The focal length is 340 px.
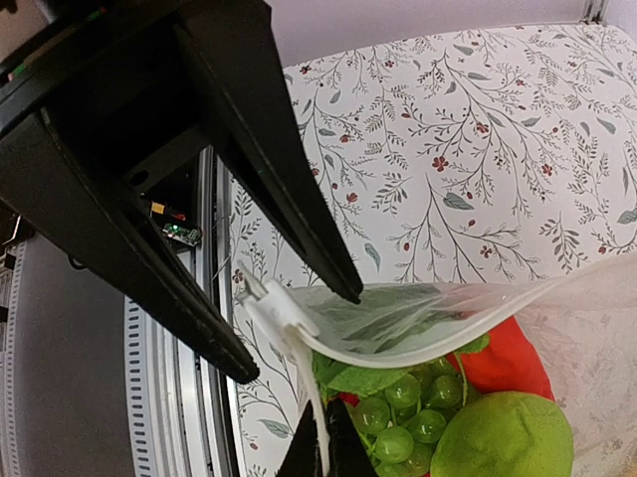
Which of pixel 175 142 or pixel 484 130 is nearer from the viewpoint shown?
pixel 175 142

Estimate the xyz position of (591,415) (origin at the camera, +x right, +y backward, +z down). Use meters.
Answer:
(0.254, -0.215, 0.168)

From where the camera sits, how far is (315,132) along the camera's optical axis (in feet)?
1.337

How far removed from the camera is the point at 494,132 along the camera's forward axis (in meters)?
0.347

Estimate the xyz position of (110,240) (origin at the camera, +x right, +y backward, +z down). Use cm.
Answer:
(-4.2, -5.9, 0.1)

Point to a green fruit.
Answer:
(503, 437)

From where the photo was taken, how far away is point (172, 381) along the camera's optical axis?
332 millimetres

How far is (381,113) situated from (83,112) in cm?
37.6

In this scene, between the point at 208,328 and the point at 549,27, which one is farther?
the point at 549,27

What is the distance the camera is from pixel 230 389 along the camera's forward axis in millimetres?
315

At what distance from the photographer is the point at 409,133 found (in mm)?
373

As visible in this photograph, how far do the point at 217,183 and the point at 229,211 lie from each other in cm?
4.8

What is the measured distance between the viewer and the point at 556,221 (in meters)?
0.292

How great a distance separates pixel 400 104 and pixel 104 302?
472 mm

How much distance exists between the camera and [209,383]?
32.2cm

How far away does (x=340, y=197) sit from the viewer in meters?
0.364

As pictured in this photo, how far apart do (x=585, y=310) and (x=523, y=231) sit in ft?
0.343

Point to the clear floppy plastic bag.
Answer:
[587, 329]

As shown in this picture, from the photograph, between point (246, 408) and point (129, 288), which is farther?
point (246, 408)
